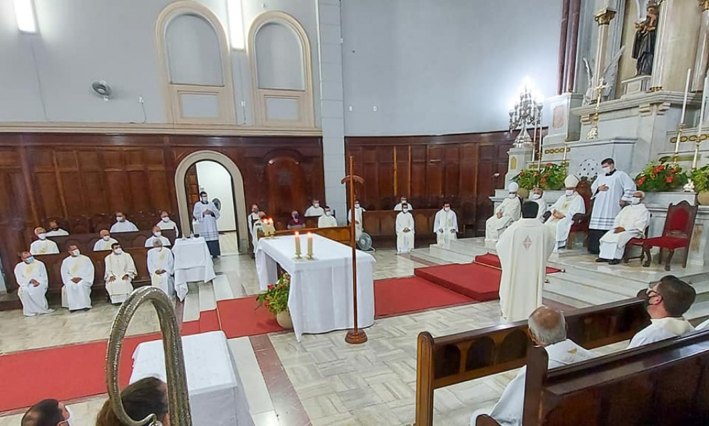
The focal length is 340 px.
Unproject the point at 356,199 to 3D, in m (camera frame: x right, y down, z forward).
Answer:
(0.07, -0.41, 10.13)

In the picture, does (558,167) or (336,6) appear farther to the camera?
(336,6)

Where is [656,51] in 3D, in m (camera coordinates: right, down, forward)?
(5.65, -3.01, 6.36)

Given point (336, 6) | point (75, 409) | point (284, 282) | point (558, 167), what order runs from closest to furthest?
point (75, 409)
point (284, 282)
point (558, 167)
point (336, 6)

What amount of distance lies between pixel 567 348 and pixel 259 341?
3.10 metres

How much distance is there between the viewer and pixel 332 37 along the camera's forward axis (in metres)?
9.24

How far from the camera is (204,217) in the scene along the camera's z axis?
867 cm

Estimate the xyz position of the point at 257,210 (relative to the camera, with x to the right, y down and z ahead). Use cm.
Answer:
(-260, -7, 916)

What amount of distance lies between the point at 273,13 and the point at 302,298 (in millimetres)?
8141

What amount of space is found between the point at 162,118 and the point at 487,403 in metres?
8.92

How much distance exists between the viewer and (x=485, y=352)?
2156 millimetres

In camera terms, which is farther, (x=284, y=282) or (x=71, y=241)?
(x=71, y=241)

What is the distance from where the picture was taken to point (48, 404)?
1.23m

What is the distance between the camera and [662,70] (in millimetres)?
6309

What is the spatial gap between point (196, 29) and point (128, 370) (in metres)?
8.11

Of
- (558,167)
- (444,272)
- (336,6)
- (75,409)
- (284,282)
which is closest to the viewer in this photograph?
(75,409)

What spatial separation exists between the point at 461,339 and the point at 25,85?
10057 mm

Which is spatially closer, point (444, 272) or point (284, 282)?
point (284, 282)

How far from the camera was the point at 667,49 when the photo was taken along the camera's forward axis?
6.27 metres

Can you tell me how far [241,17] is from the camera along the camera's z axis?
8656mm

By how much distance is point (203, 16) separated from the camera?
27.6ft

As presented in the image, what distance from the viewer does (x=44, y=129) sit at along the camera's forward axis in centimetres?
758

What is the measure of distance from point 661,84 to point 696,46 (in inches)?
30.3
